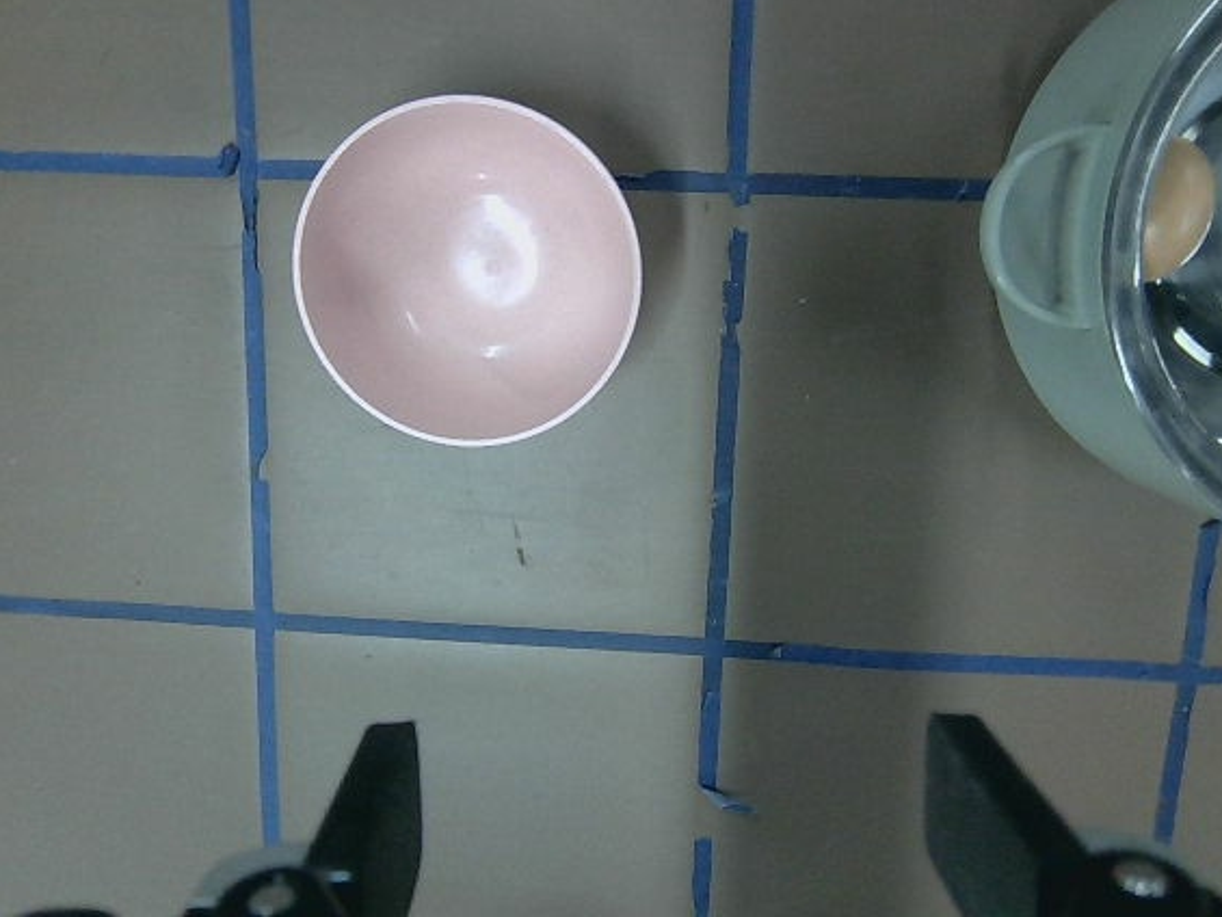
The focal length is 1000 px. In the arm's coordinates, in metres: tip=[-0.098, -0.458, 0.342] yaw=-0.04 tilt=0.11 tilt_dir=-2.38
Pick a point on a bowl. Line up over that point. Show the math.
Bowl: at (466, 267)
Spot straight below the gripper: (666, 391)
Error right in the picture ~ -0.098 m
Error up in the picture ~ 0.062 m
Picture right, in the arm's axes = (cos(yaw), sin(yaw)) = (cos(-0.04), sin(-0.04)) = (0.999, -0.040)
Picture up, in the arm's axes = (-sin(yaw), cos(yaw)) = (0.040, 0.999)
Move = error right * picture right + error up * picture up = -0.098 * (0.999, -0.040) + 0.062 * (0.040, 0.999) = (-0.095, 0.066) m
Target = tip + move = (-0.098, -0.458) + (-0.095, 0.066) = (-0.193, -0.392) m
Distance to move = sqrt((-0.095)**2 + 0.066**2) = 0.116 m
Lined up already (within 0.02 m)? 0.116 >= 0.02, so no
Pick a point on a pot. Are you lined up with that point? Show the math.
Pot: at (1153, 370)
Spot straight below the gripper: (666, 391)
Error right in the picture ~ 0.172 m
Error up in the picture ~ 0.031 m
Picture right, in the arm's axes = (cos(yaw), sin(yaw)) = (cos(-0.04), sin(-0.04)) = (0.999, -0.040)
Picture up, in the arm's axes = (-sin(yaw), cos(yaw)) = (0.040, 0.999)
Move = error right * picture right + error up * picture up = 0.172 * (0.999, -0.040) + 0.031 * (0.040, 0.999) = (0.173, 0.024) m
Target = tip + move = (-0.098, -0.458) + (0.173, 0.024) = (0.075, -0.434) m
Distance to move = sqrt(0.173**2 + 0.024**2) = 0.175 m
Lined up (within 0.02 m)? 0.175 >= 0.02, so no
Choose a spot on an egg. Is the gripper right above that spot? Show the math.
Egg: at (1186, 191)
Spot straight below the gripper: (666, 391)
Error right in the picture ~ 0.203 m
Error up in the picture ~ 0.094 m
Picture right, in the arm's axes = (cos(yaw), sin(yaw)) = (cos(-0.04), sin(-0.04)) = (0.999, -0.040)
Picture up, in the arm's axes = (-sin(yaw), cos(yaw)) = (0.040, 0.999)
Move = error right * picture right + error up * picture up = 0.203 * (0.999, -0.040) + 0.094 * (0.040, 0.999) = (0.207, 0.086) m
Target = tip + move = (-0.098, -0.458) + (0.207, 0.086) = (0.109, -0.372) m
Distance to move = sqrt(0.207**2 + 0.086**2) = 0.224 m
Lined up (within 0.02 m)? 0.224 >= 0.02, so no
